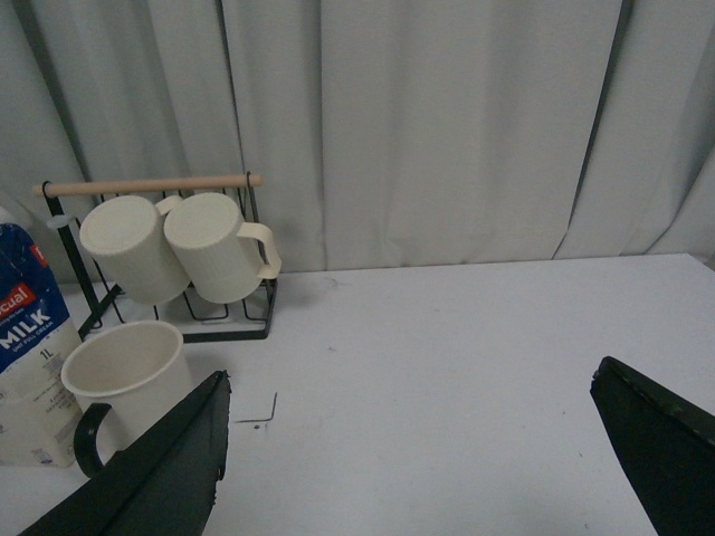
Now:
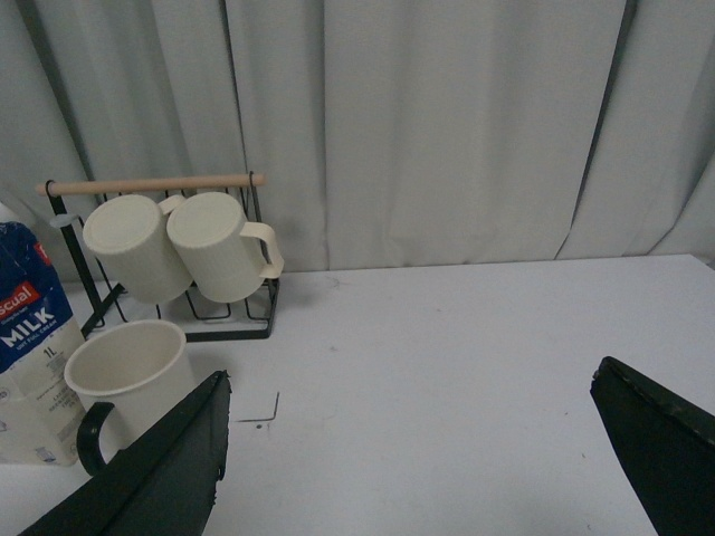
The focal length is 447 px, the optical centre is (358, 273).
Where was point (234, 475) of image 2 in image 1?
[233, 475]
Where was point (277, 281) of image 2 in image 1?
[275, 282]
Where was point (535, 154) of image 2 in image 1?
[532, 154]
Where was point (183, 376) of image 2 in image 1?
[181, 377]
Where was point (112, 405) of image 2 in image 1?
[109, 407]
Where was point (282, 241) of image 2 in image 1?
[279, 242]
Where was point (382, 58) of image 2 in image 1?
[379, 58]
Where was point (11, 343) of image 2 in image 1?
[7, 345]
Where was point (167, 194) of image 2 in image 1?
[164, 195]
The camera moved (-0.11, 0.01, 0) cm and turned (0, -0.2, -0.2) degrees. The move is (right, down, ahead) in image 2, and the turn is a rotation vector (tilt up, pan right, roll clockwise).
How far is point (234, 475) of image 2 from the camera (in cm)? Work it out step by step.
Same point in image 1: (233, 475)
Lens distortion: small
With the camera's turn undone = (233, 475) rotated by (0, 0.2, 0.2) degrees = (234, 474)
Parallax in y = 474 - 475 = -1 px, too small to triangulate
Depth by eye ≈ 37.2 cm
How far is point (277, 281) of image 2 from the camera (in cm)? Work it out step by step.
Same point in image 1: (275, 282)
Lens distortion: small
With the camera's turn undone = (275, 282) rotated by (0, 0.2, 0.2) degrees = (277, 282)
Parallax in y = 282 - 281 = 1 px, too small to triangulate
Depth by eye ≈ 62.4 cm
